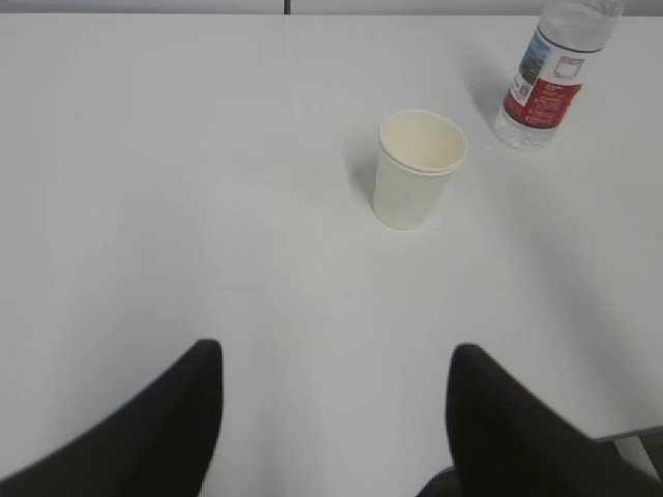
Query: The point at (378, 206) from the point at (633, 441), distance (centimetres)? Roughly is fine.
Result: Best guess: 25 cm.
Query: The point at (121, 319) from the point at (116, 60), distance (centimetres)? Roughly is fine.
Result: Best guess: 34 cm.
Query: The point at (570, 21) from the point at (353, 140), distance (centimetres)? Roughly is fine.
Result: Best guess: 22 cm.
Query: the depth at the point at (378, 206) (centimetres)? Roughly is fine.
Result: About 45 cm.
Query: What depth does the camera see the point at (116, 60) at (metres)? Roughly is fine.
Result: Maybe 0.57 m.
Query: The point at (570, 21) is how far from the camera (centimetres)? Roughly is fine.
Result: Looks like 45 cm.
